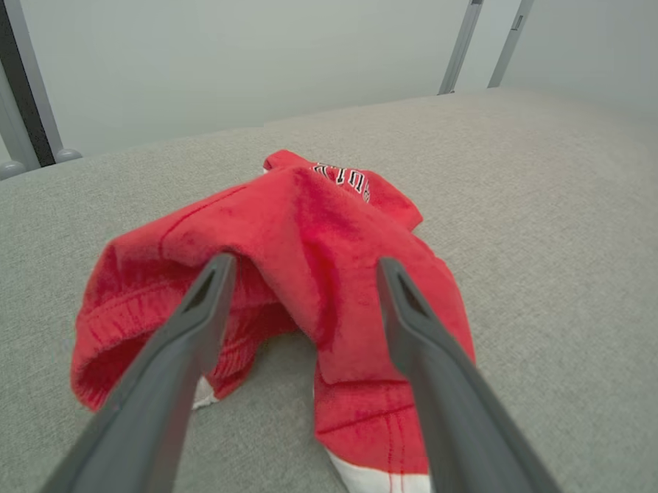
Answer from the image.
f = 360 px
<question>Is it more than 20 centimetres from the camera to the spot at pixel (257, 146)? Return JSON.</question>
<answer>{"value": true}</answer>
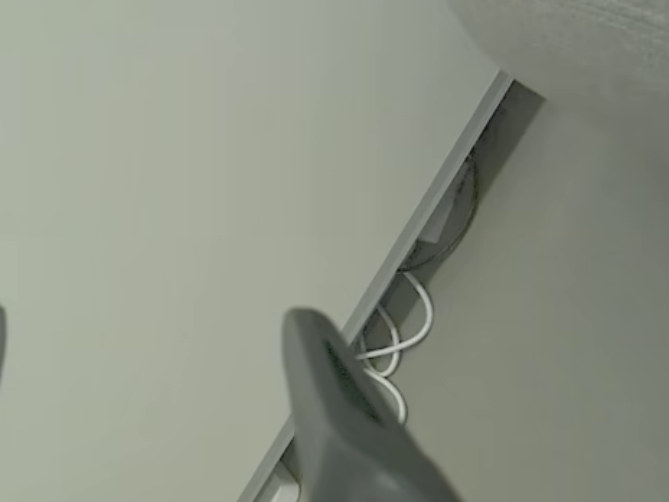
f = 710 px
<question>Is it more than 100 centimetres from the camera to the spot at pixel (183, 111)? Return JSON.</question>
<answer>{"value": false}</answer>
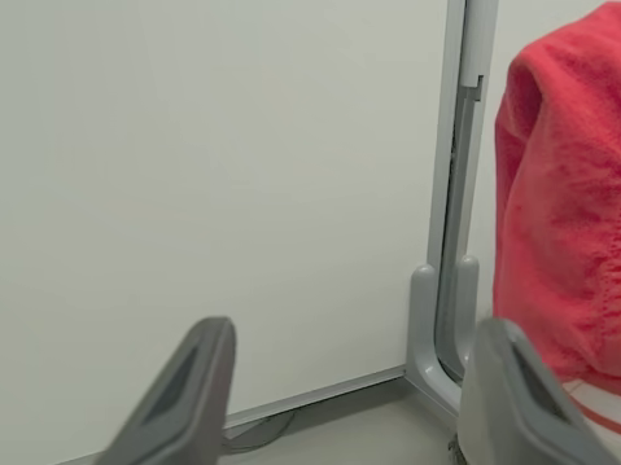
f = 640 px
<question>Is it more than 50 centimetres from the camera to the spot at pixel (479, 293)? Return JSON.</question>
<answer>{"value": true}</answer>
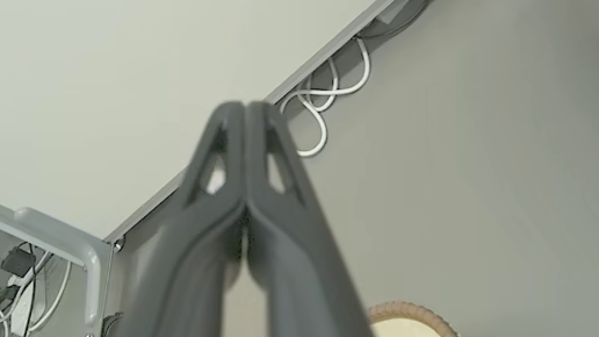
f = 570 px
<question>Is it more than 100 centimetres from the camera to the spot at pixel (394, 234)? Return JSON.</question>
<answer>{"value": false}</answer>
